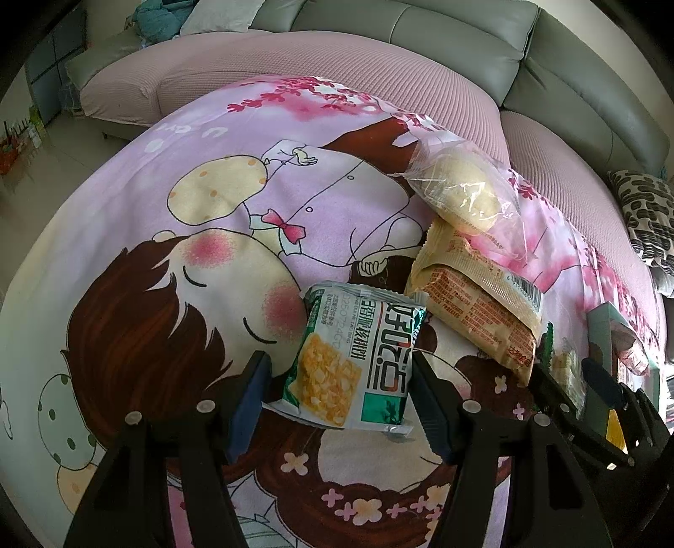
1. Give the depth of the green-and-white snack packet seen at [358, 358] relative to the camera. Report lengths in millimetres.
103 mm
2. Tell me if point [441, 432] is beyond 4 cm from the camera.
Yes
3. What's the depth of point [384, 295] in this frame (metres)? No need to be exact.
0.11 m
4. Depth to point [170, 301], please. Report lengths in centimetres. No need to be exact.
11 cm
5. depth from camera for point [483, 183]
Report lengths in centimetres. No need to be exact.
12 cm
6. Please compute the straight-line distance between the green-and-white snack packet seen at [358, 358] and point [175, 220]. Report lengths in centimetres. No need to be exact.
13 cm
